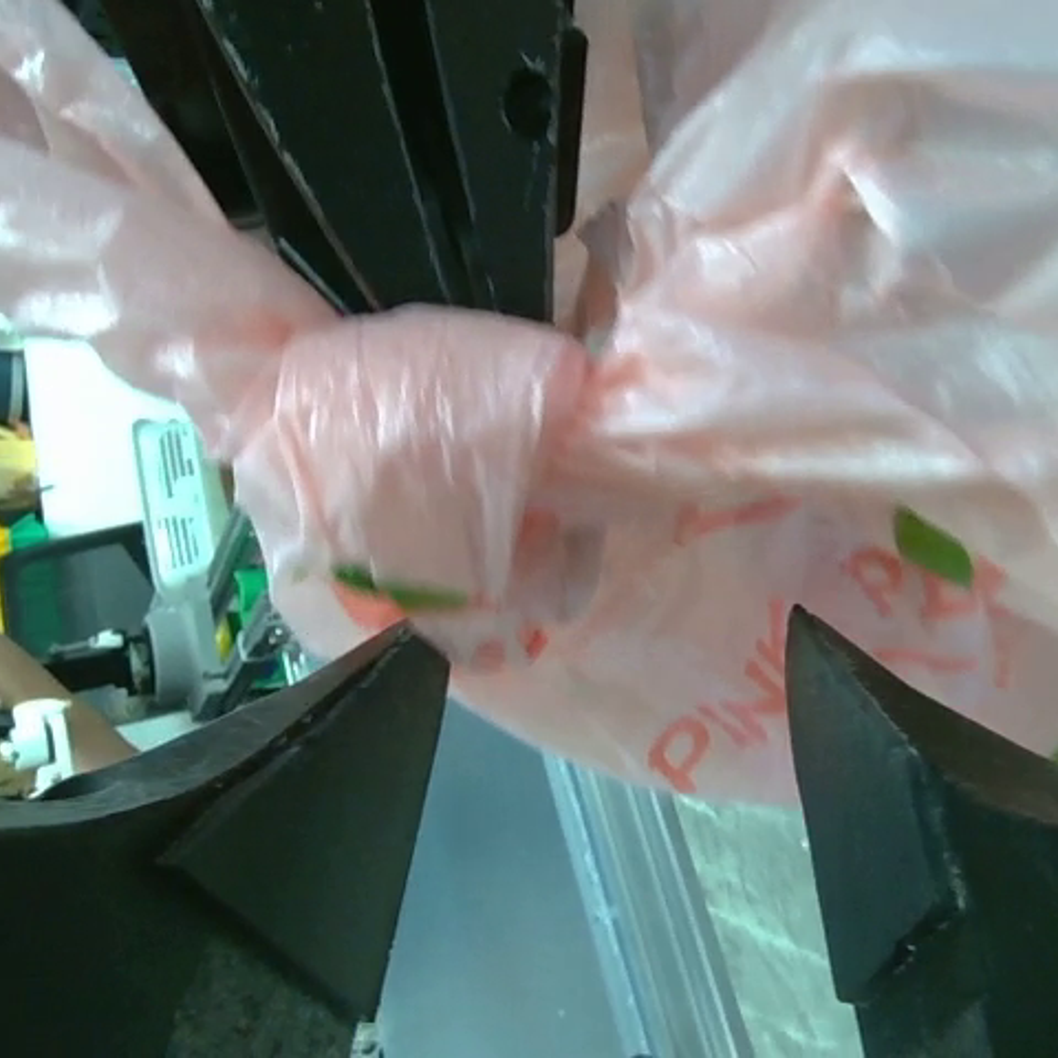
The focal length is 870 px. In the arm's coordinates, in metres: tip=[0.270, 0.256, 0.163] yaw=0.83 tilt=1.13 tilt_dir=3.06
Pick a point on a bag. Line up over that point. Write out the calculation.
Bag: at (937, 353)
Spot straight below the gripper: (642, 627)
Error right in the image ≈ 0.055 m
Error up in the image ≈ 0.044 m
Image right, in the arm's axes = (cos(yaw), sin(yaw)) = (cos(0.83), sin(0.83)) = (0.675, 0.738)
Image up, in the arm's axes = (-sin(yaw), cos(yaw)) = (-0.738, 0.675)
Move = error right × image right + error up × image up = 0.055 × (0.675, 0.738) + 0.044 × (-0.738, 0.675) = (0.005, 0.070) m
Target = tip + move = (0.270, 0.256) + (0.005, 0.070) = (0.275, 0.326) m
Length of the move = √(0.005² + 0.070²) = 0.070 m
Lined up already (within 0.02 m)? 0.070 ≥ 0.02, so no
